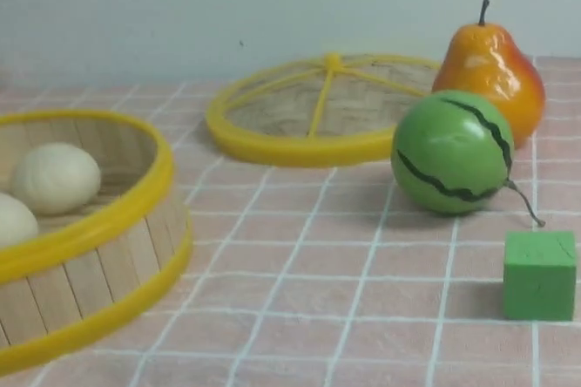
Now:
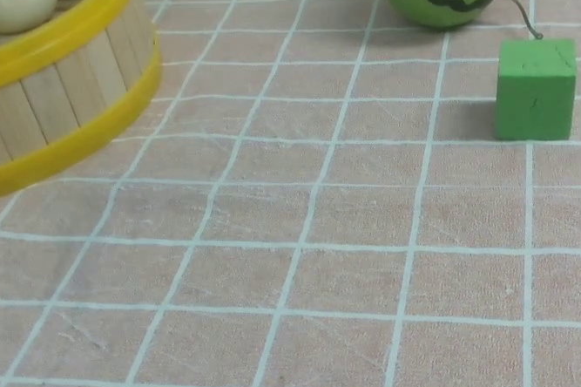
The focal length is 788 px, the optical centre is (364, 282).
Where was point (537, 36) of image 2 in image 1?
[539, 223]
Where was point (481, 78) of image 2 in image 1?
[488, 260]
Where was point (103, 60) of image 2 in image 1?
[140, 242]
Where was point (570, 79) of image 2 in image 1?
[571, 268]
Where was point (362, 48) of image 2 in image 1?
[378, 230]
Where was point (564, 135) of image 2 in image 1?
[568, 317]
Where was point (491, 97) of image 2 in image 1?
[498, 278]
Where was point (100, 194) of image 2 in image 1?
[128, 366]
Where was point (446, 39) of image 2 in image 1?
[456, 223]
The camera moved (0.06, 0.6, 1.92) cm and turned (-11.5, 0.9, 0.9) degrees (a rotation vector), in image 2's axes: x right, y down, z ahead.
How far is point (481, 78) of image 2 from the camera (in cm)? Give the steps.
Same point in image 1: (488, 260)
Lens distortion: small
With the camera's turn undone = (488, 260) rotated by (11.5, -0.9, -0.9) degrees = (477, 97)
Shift in y = 97 - 78 = 19 px
Pixels from centre = 97 - 282 = -185 px
Depth = (focal length · move down - pixels from centre · move ahead) / shift = (788 · 0.6 - (-185) · 1.92) / 19 = (472.8 - (-355.2)) / 19 = 828 / 19 = 43.6 cm
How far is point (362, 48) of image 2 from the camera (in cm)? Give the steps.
Same point in image 1: (378, 230)
Lens distortion: small
With the camera's turn undone = (378, 230) rotated by (11.5, -0.9, -0.9) degrees = (364, 67)
Shift in y = 67 - 48 = 19 px
Pixels from centre = 67 - 282 = -215 px
Depth = (focal length · move down - pixels from centre · move ahead) / shift = (788 · 0.6 - (-215) · 1.92) / 19 = (472.8 - (-412.8)) / 19 = 885.6 / 19 = 46.6 cm
